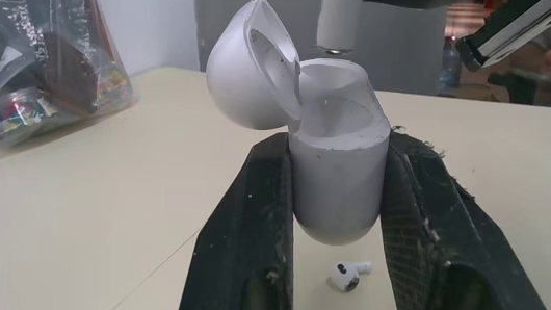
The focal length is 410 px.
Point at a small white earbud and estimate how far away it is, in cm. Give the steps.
Location: (345, 273)
Edge pixels: (350, 262), (350, 290)
Apparent size = 290 − 262 = 28 px
Actual size ≈ 1.5 cm
Distance = focal length × actual size ÷ apparent size = 410 × 1.5 ÷ 28 = 22.0 cm
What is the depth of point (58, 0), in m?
0.473
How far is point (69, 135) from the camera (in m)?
0.466
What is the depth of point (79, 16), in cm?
49.7
